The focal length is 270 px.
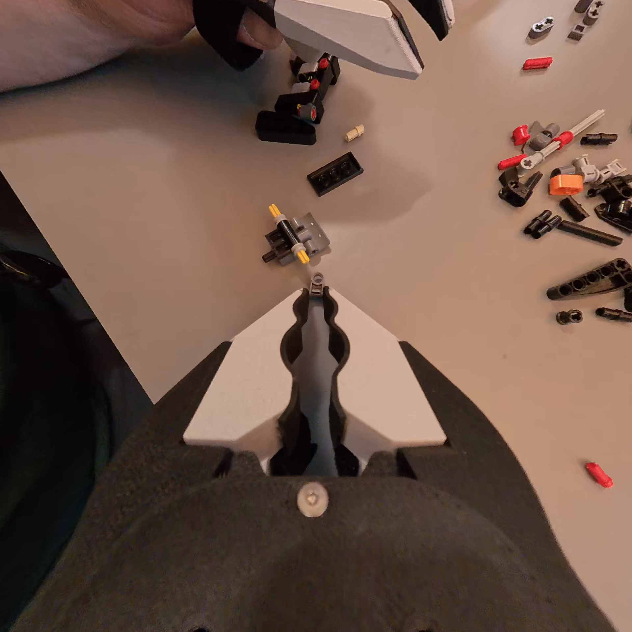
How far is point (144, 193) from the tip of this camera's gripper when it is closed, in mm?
136

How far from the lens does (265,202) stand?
170mm

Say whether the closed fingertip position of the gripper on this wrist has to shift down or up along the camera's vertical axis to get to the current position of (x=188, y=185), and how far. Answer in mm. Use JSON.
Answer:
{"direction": "up", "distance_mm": 72}

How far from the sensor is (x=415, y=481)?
0.052m

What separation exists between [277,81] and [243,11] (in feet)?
0.230

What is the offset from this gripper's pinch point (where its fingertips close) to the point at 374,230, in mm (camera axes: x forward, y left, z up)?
(9, -35, 37)

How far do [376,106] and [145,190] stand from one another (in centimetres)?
16.4

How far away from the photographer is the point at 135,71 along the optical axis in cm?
19.5

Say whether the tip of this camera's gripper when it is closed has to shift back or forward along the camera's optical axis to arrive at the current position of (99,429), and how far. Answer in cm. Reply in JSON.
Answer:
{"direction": "forward", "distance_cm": 6.1}

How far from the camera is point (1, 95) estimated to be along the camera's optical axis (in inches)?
7.87

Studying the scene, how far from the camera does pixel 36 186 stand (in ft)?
0.605

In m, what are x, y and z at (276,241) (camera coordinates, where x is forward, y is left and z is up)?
(0.150, 0.023, 0.042)

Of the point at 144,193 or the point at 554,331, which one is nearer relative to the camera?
the point at 554,331

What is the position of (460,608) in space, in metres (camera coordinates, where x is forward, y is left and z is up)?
(0.038, -0.021, -0.042)

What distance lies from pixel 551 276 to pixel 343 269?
116mm

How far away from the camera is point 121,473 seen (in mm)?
57

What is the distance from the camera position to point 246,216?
169 mm

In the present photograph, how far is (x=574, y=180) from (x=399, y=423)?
18.1cm

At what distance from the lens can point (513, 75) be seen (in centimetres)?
17.2

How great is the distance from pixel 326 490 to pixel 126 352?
16.0cm

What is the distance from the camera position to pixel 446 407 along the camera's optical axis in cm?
7.2

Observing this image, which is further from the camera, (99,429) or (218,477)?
(99,429)

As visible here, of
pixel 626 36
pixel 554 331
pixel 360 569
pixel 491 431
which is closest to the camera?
pixel 360 569

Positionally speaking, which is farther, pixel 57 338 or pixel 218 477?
pixel 57 338

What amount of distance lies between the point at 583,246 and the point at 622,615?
178 mm

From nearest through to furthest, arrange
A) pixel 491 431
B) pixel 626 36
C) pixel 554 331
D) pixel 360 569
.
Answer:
pixel 360 569, pixel 491 431, pixel 554 331, pixel 626 36

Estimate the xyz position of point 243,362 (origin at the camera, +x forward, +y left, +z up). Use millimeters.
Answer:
(85, 23, -15)
